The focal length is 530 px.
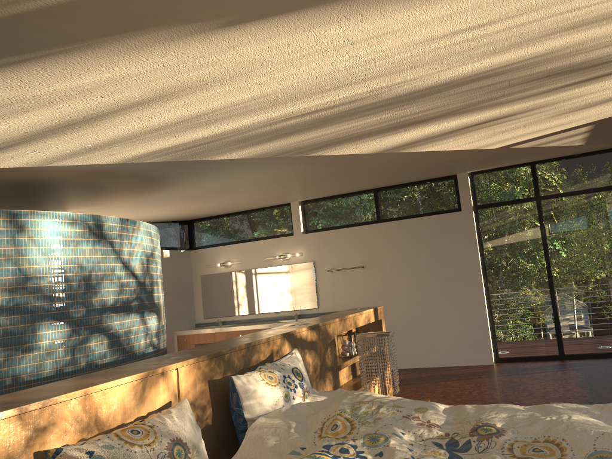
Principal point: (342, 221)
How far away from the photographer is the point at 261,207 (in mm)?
8043

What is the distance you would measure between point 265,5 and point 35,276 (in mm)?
1758

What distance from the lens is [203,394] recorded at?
2246mm

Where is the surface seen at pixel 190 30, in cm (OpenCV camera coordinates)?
(-51, -64, 177)

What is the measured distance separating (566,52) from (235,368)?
7.75 feet

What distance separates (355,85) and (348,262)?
5.03m

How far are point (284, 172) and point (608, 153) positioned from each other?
14.4 ft

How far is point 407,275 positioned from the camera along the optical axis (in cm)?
711

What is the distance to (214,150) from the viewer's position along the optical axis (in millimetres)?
2913

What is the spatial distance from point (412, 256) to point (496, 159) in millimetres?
1930

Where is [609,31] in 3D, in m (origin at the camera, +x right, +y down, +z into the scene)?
(1.36, -0.97, 2.70)

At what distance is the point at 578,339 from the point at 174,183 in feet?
16.8

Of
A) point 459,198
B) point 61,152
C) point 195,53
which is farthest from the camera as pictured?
point 459,198

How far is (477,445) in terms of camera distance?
1935 mm

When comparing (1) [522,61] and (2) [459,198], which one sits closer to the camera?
(1) [522,61]

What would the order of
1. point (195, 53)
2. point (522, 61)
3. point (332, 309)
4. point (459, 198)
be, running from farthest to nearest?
point (332, 309) → point (459, 198) → point (522, 61) → point (195, 53)

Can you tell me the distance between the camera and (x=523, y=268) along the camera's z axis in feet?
22.0

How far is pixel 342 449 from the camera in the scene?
6.23ft

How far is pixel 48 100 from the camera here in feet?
6.44

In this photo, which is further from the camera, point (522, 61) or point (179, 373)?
point (522, 61)

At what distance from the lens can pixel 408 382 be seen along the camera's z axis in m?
6.12

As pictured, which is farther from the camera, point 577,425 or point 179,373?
point 179,373

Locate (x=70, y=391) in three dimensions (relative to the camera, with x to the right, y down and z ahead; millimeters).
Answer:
(-863, 538, 1674)
